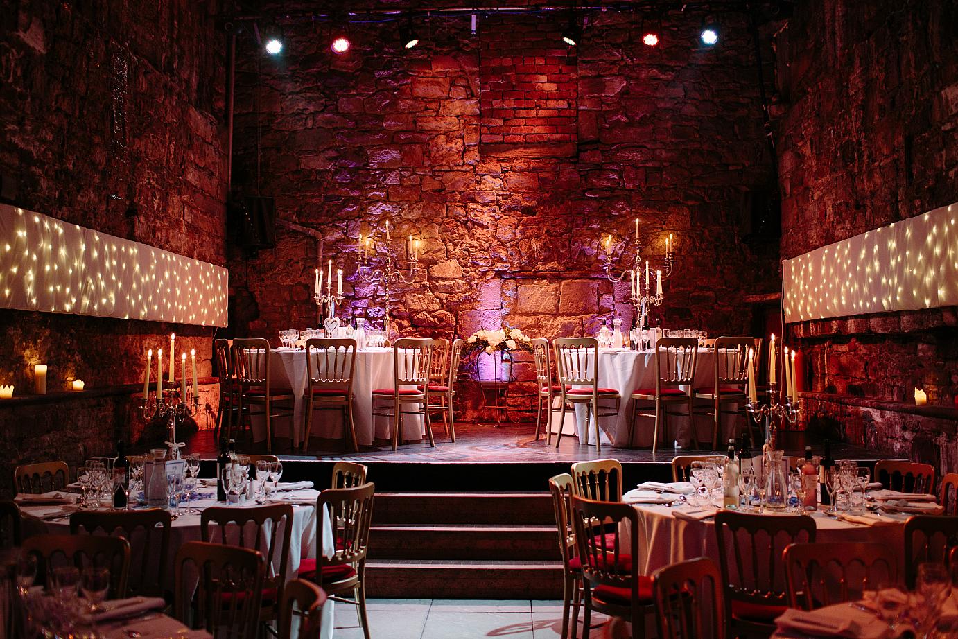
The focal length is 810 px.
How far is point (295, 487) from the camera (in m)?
4.301
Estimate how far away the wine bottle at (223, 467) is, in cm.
391.0
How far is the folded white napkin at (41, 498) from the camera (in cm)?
388.7
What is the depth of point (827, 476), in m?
3.807
